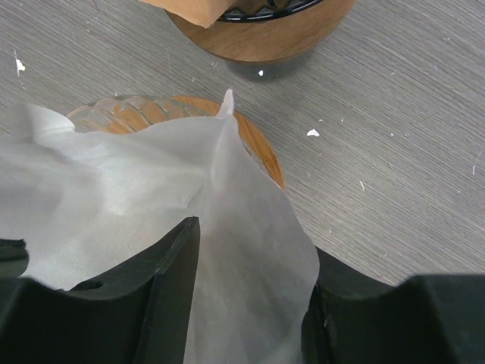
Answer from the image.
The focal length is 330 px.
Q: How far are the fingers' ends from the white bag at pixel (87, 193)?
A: 64 mm.
